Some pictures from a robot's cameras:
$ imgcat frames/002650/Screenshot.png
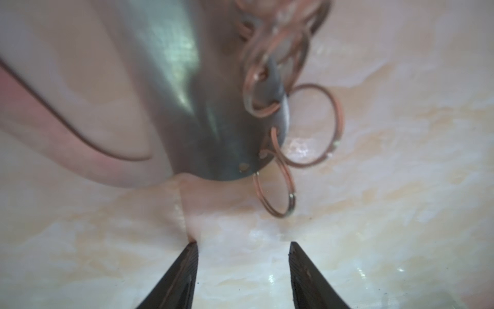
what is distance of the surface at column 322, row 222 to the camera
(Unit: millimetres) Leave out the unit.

99

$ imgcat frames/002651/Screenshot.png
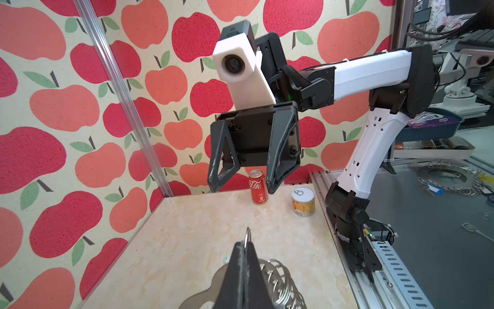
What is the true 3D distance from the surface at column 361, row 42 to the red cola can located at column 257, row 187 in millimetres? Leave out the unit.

582

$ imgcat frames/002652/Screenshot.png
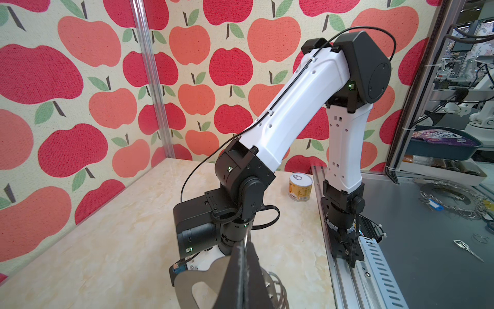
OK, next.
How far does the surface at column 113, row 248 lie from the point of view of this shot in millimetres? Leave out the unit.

452

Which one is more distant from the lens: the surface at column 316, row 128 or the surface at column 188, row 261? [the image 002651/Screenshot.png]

surface at column 316, row 128

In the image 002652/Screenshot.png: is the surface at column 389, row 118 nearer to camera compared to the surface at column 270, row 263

No.

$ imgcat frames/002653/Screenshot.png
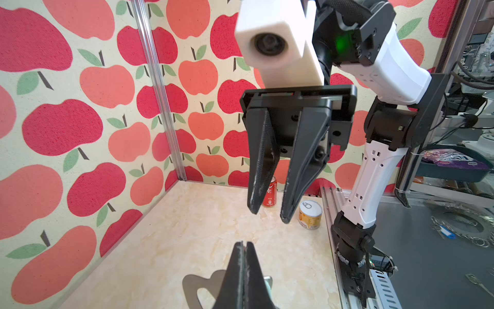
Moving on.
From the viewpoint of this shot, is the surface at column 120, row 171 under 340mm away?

No.

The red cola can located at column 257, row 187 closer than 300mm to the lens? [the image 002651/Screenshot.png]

No.

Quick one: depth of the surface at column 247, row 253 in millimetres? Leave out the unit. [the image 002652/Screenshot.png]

83

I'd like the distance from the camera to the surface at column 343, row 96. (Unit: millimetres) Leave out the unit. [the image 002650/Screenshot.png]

60

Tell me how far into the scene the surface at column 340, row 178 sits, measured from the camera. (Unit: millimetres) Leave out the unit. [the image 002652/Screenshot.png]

390

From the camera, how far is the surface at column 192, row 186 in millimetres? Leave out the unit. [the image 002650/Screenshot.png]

75

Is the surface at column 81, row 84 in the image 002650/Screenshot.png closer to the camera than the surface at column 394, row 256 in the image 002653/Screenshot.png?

Yes.

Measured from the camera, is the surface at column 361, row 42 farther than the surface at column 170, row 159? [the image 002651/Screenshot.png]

No.

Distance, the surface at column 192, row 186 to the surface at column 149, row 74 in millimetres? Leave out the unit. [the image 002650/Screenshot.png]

44

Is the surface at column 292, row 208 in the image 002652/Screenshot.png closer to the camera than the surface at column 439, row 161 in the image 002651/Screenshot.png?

Yes.

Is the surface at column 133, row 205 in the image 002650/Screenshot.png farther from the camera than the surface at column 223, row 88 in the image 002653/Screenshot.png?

No.

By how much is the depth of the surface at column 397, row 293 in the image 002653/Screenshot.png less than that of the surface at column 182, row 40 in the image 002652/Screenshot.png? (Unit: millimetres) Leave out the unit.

286

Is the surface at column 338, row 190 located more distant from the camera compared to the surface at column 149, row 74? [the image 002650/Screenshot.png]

Yes.

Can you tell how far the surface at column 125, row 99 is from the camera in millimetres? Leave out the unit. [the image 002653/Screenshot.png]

674

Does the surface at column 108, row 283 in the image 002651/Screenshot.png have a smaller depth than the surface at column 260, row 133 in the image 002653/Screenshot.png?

No.

